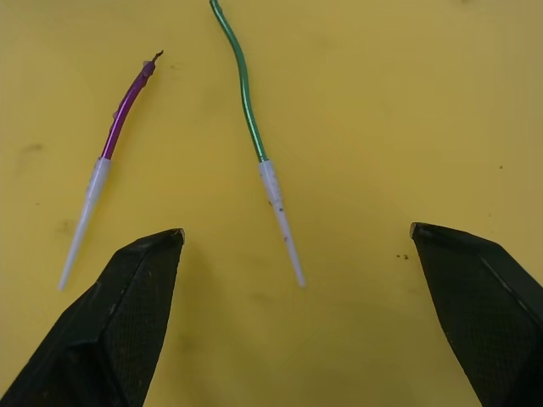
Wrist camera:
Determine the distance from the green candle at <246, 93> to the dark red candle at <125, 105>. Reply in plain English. Straight-line distance, the green candle at <246, 93> to the dark red candle at <125, 105>: 0.045m.
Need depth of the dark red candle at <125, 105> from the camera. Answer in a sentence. Measured from the camera, the dark red candle at <125, 105> is 0.121m away.
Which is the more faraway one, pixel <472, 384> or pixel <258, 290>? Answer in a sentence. Seen from the camera, of pixel <472, 384> and pixel <258, 290> the further one is pixel <258, 290>.
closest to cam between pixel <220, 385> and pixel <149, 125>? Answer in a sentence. Weighing pixel <220, 385> against pixel <149, 125> for camera distance, the nearer is pixel <220, 385>.
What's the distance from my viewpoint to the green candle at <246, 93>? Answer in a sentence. By my estimate, the green candle at <246, 93> is 0.128m from the camera.
